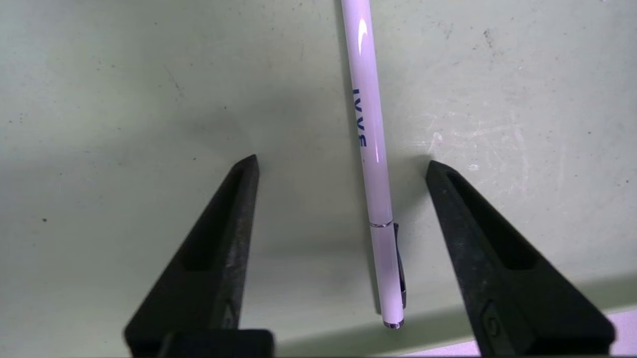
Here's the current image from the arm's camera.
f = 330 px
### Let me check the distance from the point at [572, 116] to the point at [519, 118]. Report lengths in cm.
2 centimetres

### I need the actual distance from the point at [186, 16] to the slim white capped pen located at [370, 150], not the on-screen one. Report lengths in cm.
8 centimetres

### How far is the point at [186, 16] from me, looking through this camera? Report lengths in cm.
11 centimetres

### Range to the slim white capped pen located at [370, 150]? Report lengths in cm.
12 centimetres

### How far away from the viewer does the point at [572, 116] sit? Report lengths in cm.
12 centimetres

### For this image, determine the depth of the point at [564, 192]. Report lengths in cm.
13 centimetres

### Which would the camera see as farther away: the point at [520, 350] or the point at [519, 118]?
the point at [519, 118]

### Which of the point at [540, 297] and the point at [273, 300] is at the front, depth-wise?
the point at [540, 297]

